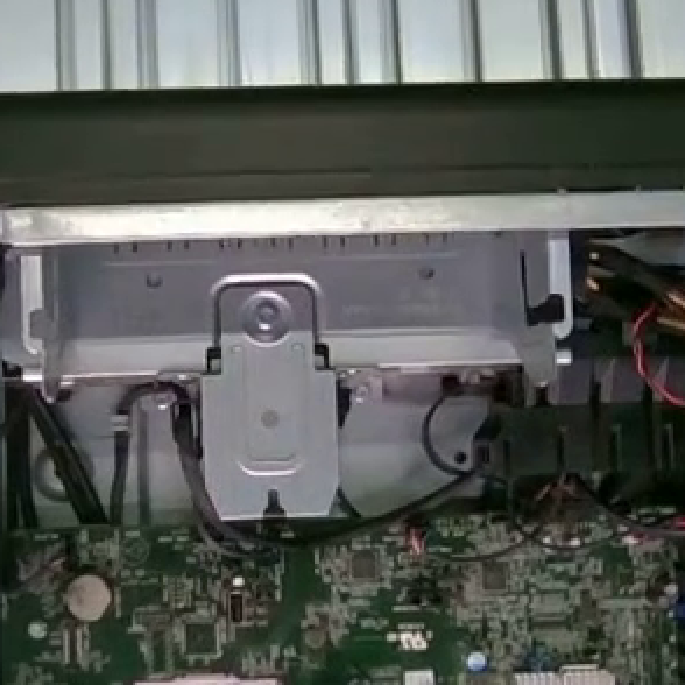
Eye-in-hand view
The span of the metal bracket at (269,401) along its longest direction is 8.3 centimeters.
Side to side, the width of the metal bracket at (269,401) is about 4.7 centimeters.
